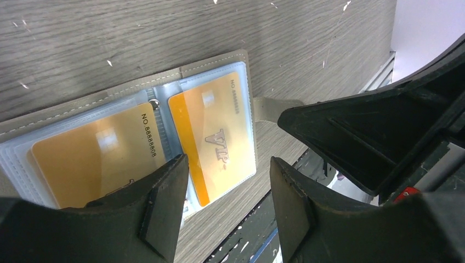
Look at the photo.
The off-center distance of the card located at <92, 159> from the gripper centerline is 6.5 centimetres left.
